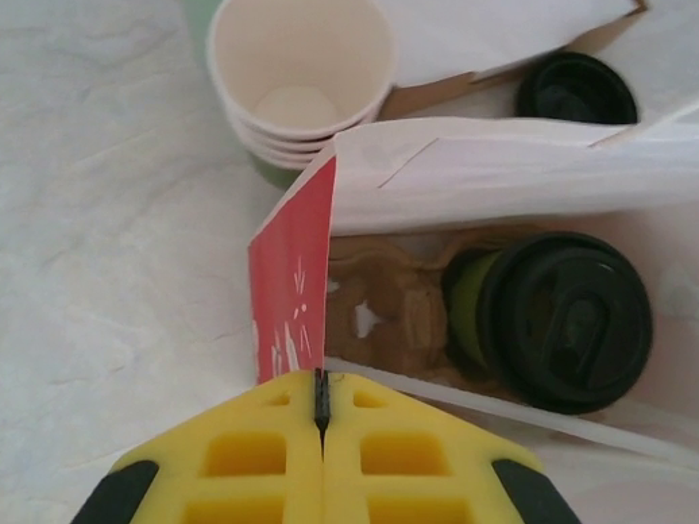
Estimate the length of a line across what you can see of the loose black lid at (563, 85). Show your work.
True size ~ 8.4 cm
Edges: (521, 82), (630, 92)
Apparent size = sqrt((630 - 521)**2 + (92 - 82)**2) = 109 px
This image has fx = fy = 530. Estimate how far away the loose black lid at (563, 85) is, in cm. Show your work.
Distance = focal length * true size / apparent size = 530 * 8.4 / 109 = 40.8 cm
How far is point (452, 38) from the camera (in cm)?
38.5
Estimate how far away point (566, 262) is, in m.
0.25
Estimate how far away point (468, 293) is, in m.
0.28
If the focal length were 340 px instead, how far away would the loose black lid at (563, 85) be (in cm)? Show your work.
Distance = focal length * true size / apparent size = 340 * 8.4 / 109 = 26.2 cm
